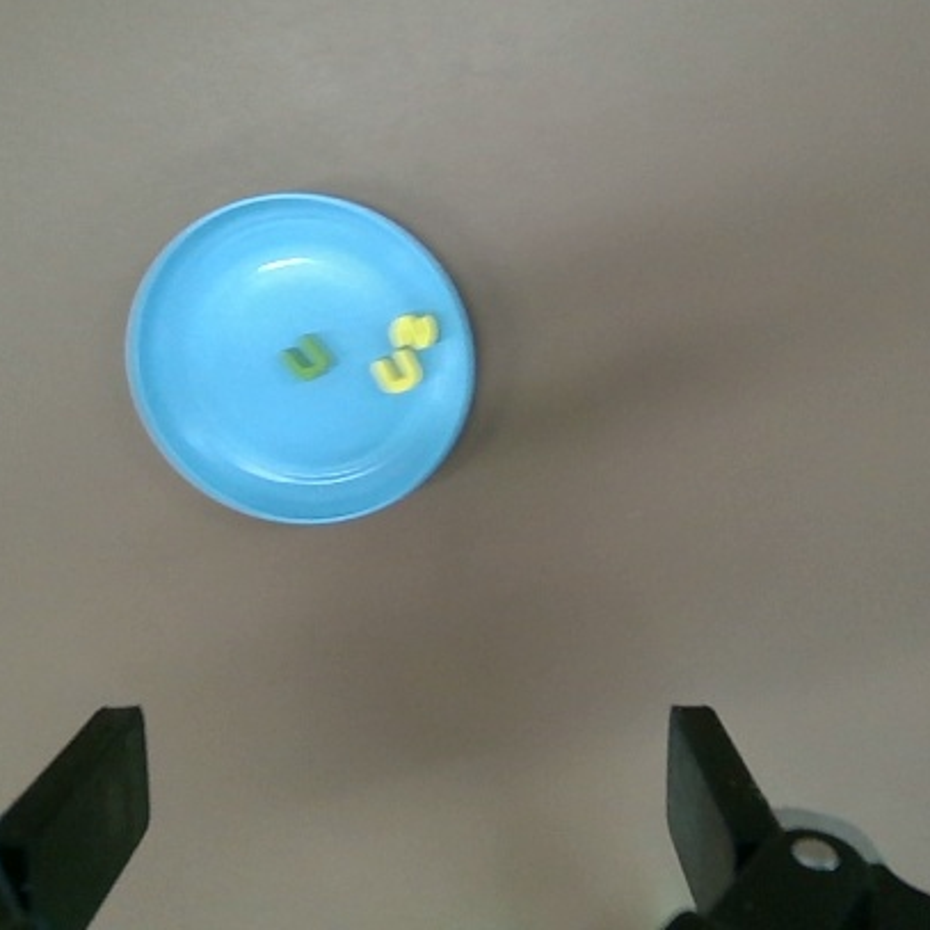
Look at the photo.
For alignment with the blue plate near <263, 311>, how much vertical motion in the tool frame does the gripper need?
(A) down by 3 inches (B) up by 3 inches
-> B
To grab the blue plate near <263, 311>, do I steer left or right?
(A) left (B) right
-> A
